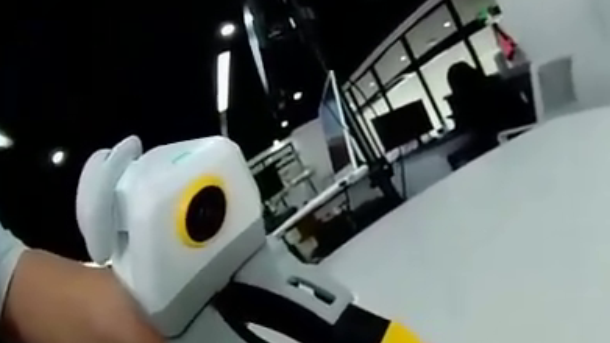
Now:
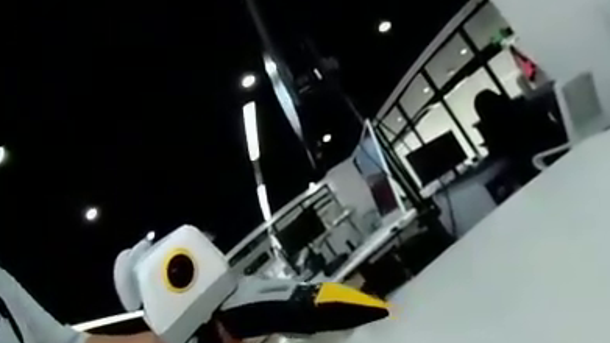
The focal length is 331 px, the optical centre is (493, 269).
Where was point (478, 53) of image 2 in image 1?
[461, 28]
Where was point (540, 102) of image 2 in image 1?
[514, 81]
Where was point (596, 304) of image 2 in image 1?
[537, 267]
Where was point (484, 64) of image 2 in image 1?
[465, 39]
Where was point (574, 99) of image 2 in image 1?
[549, 81]
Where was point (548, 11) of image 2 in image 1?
out of view
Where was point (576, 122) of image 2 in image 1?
[547, 104]
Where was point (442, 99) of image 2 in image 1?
[418, 69]
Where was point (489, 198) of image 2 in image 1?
[447, 167]
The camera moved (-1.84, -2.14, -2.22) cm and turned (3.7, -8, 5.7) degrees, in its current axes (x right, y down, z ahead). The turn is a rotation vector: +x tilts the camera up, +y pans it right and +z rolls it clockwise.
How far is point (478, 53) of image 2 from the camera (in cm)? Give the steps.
Same point in image 1: (461, 28)
Lens distortion: too large to triangulate
Depth by eye ≈ 304.7 cm
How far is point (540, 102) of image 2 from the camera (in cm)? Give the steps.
Same point in image 1: (514, 81)
Lens distortion: too large to triangulate
Depth by eye ≈ 211.1 cm
